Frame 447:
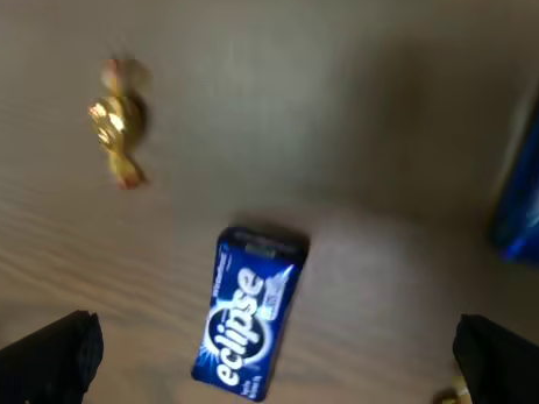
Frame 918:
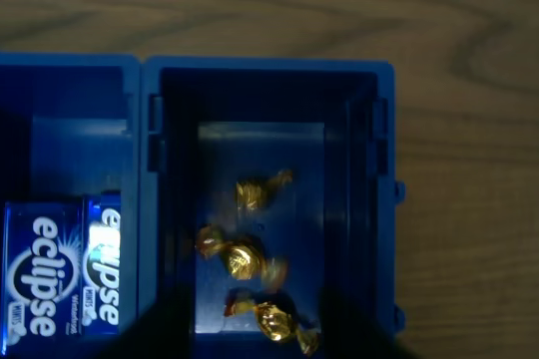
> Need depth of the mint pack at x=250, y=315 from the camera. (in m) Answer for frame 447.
I'd estimate 0.169 m.
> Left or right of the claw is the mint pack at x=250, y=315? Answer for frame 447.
From what I can see, left.
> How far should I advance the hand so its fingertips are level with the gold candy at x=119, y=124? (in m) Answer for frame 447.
Looks like 0.090 m.
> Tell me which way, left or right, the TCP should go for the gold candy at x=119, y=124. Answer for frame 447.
It's left for the gold candy at x=119, y=124.
